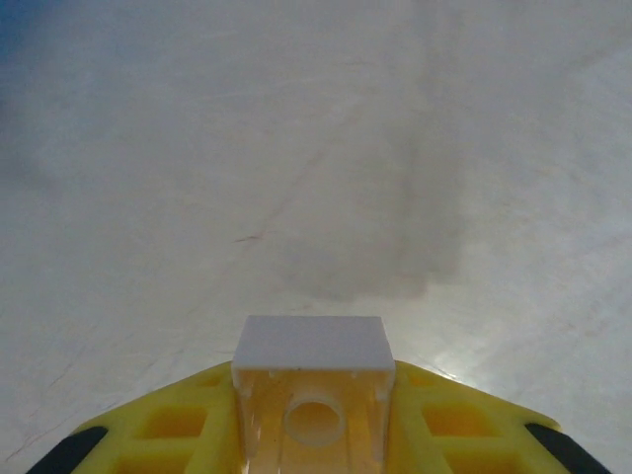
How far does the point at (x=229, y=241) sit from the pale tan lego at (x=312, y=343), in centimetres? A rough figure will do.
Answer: About 6 centimetres apart.
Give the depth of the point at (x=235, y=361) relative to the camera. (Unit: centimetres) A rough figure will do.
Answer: The camera is 7 centimetres from the point at (x=235, y=361).
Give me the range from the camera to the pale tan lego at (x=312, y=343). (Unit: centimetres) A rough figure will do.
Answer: Its depth is about 8 centimetres.
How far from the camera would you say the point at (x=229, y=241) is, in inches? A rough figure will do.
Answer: Looks like 5 inches.
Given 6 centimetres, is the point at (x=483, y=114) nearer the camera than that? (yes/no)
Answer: No
